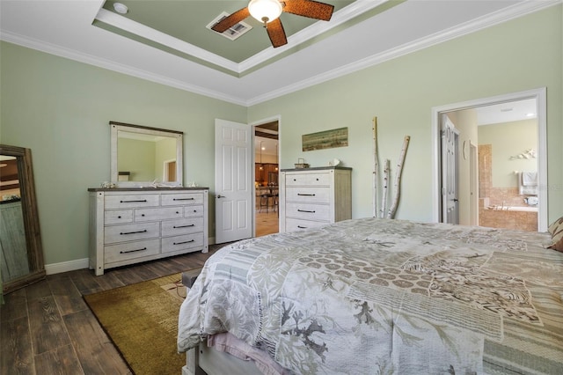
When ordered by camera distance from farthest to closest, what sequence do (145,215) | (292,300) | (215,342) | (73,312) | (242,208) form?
(242,208)
(145,215)
(73,312)
(215,342)
(292,300)

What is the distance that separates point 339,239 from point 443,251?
452 millimetres

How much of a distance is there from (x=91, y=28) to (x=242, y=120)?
2.73 m

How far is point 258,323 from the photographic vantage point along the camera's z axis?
906mm

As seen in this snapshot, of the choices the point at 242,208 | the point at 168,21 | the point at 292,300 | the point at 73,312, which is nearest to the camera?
the point at 292,300

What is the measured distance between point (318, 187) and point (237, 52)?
2.15 metres

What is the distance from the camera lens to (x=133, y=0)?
253 cm

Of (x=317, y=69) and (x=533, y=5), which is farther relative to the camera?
(x=317, y=69)

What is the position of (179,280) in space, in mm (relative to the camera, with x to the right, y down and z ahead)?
(-1132, 1025, 2838)

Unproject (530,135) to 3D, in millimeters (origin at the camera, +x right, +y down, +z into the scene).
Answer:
(5438, -1141, 5602)

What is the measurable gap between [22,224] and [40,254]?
0.40 metres

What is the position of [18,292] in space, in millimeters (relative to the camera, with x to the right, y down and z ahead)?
(-2571, 1029, 2516)

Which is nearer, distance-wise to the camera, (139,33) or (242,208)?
(139,33)

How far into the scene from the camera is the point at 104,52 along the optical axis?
10.6 feet

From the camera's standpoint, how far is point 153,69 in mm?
3719

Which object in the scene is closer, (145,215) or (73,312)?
(73,312)

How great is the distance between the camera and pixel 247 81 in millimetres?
4172

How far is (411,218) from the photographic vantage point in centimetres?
310

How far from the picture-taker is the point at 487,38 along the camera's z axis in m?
2.59

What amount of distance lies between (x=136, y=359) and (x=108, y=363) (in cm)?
15

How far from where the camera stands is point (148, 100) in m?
3.85

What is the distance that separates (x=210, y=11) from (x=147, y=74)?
167 cm

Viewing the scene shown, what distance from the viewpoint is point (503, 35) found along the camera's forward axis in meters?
2.51
